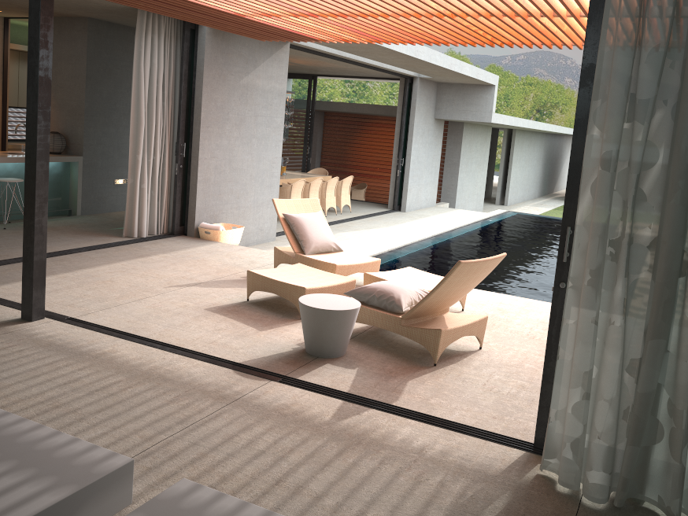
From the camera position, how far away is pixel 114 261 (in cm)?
774

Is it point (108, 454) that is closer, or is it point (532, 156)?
point (108, 454)

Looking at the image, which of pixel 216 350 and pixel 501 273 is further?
pixel 501 273

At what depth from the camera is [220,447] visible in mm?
3672

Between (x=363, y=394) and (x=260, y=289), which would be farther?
(x=260, y=289)

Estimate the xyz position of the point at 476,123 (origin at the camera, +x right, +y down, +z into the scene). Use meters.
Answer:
(4.12, -4.17, 21.46)

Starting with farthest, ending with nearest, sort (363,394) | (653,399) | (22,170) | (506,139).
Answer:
1. (506,139)
2. (22,170)
3. (363,394)
4. (653,399)

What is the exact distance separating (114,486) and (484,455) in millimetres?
1958

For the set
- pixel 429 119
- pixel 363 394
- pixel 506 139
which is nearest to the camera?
pixel 363 394

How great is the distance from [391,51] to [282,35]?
3089 mm

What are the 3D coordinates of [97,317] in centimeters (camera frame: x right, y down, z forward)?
(-202, 48, 571)

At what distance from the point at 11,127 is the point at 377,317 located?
9.64 meters

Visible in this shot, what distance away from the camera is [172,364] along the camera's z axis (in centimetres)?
477

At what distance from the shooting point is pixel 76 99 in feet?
33.6

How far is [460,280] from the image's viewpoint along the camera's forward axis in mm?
5274

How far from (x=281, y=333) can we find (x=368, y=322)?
2.36ft

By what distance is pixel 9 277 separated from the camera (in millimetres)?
6697

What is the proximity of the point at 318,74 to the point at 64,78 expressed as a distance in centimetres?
903

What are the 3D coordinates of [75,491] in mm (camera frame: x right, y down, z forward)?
(-1022, 887, 2698)

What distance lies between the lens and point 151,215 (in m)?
9.33

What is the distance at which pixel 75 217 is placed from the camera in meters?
10.3

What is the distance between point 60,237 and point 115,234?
77 cm

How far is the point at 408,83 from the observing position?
16.4 m
